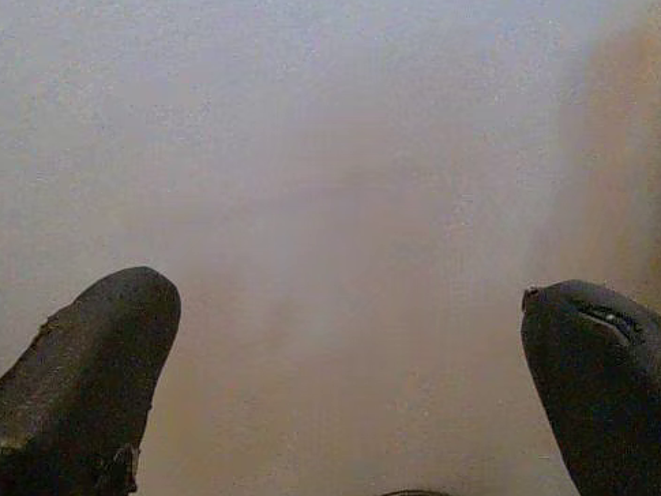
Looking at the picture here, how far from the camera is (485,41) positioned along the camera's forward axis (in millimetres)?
336

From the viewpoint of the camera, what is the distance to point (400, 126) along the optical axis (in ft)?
1.174

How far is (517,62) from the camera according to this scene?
0.346 metres

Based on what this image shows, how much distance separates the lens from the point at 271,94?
331mm

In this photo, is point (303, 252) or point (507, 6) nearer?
point (507, 6)

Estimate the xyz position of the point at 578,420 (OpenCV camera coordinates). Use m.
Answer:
(0.038, 0.026, 0.085)

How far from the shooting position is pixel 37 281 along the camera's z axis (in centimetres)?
37.2

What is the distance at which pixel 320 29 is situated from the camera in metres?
0.315

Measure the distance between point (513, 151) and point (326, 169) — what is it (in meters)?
0.128

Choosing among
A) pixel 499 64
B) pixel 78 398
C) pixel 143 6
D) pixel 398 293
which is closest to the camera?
pixel 78 398

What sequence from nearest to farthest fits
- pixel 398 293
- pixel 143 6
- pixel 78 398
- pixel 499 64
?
pixel 78 398 < pixel 143 6 < pixel 499 64 < pixel 398 293

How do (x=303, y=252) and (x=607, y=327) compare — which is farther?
(x=303, y=252)

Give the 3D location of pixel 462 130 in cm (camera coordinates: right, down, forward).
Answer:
(8.6, -7.7, 36.7)

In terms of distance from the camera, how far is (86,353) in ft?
0.221

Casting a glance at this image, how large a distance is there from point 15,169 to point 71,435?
319mm

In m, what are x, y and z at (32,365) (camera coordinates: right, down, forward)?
(-0.036, 0.014, 0.065)

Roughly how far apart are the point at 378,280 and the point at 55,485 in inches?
14.82

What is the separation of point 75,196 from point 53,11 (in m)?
0.111

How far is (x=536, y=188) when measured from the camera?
40.2 cm

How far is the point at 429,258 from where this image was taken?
1.397ft

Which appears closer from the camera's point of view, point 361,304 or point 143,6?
point 143,6

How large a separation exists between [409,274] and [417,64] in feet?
0.531

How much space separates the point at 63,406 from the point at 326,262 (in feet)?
1.157
